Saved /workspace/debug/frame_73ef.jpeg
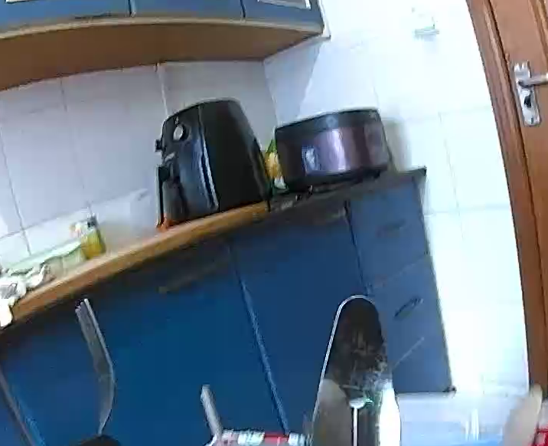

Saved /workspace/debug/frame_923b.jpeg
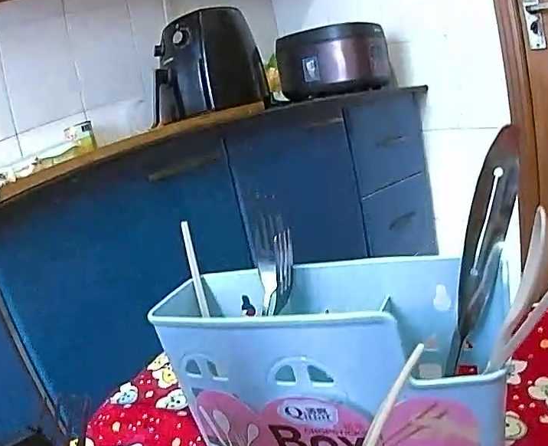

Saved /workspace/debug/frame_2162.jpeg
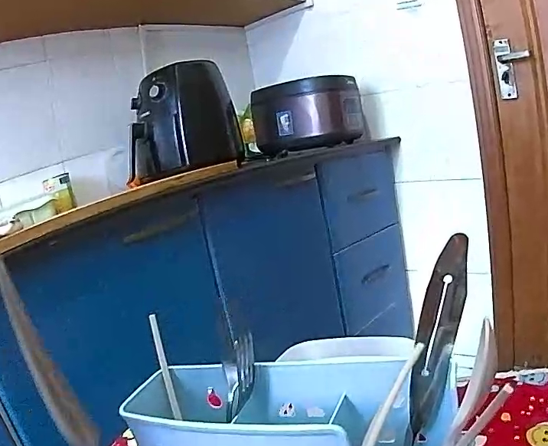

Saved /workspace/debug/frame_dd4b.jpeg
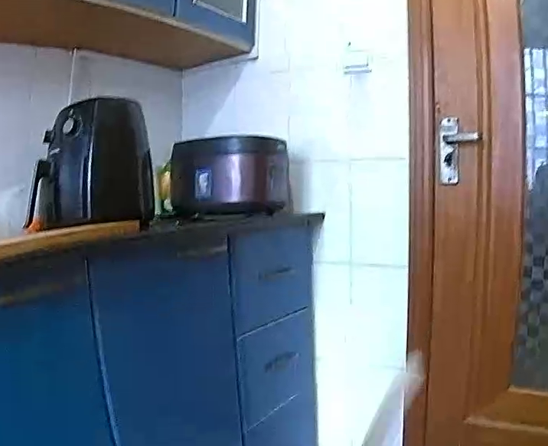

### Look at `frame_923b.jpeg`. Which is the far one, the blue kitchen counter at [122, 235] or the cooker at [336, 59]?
cooker

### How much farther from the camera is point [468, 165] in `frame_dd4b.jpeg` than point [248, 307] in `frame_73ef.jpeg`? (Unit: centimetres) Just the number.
26

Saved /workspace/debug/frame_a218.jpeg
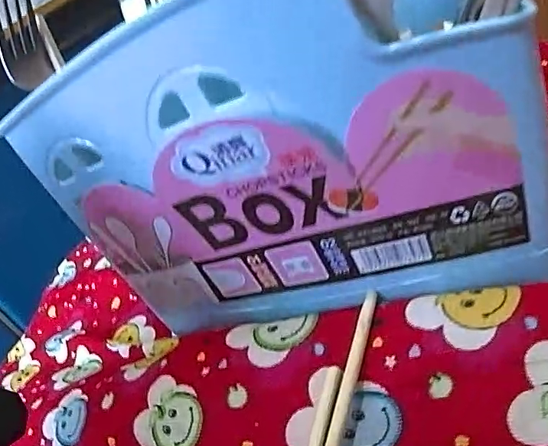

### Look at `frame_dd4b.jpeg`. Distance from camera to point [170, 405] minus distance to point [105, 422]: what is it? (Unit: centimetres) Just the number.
14

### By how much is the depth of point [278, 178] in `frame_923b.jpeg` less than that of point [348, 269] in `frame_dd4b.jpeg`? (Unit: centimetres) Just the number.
36

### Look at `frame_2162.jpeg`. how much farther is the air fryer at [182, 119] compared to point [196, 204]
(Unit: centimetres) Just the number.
19

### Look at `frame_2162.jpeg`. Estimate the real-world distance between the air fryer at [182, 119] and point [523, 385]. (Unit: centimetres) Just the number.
92

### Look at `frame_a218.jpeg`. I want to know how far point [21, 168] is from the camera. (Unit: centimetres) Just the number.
59

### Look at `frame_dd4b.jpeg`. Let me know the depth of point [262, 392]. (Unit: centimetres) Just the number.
114

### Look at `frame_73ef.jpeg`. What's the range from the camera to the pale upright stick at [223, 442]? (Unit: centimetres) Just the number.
29

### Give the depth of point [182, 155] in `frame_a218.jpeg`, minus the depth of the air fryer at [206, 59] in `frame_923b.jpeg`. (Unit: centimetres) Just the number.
-90

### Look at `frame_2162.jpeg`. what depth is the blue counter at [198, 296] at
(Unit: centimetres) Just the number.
88

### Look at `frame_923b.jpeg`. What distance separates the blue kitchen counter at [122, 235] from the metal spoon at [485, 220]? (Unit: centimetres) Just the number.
62

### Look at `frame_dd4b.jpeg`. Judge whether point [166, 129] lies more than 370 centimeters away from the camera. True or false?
False.

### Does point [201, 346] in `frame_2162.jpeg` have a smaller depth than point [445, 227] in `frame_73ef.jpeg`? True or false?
True.

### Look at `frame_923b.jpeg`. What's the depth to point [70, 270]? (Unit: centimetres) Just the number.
66

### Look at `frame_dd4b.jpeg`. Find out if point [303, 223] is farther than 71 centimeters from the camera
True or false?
True.

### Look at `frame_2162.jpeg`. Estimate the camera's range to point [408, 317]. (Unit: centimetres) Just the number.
152

